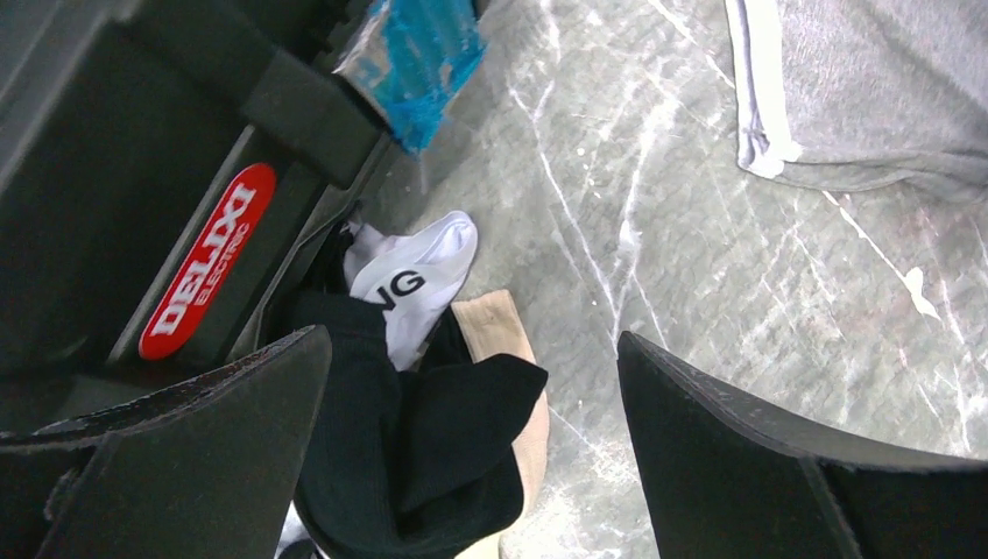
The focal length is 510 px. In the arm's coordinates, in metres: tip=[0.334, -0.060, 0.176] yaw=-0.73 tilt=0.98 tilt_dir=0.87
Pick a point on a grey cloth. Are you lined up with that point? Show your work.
Grey cloth: at (862, 70)
Going straight down, the gripper lands at: (495, 334)
Gap right in the picture ≈ 0.229 m
Gap up in the picture ≈ 0.166 m
Picture right, in the arm's axes = (cos(yaw), sin(yaw)) = (cos(-0.73), sin(-0.73)) = (0.745, -0.667)
Picture up, in the arm's axes = (-sin(yaw), cos(yaw)) = (0.667, 0.745)
Move = gap right · picture right + gap up · picture up = 0.229 · (0.745, -0.667) + 0.166 · (0.667, 0.745) = (0.281, -0.029) m
New position = tip + move = (0.334, -0.060) + (0.281, -0.029) = (0.615, -0.089) m
Distance to move = √(0.281² + (-0.029)²) = 0.282 m
Lined up (within 0.02 m)? 0.282 ≥ 0.02, so no
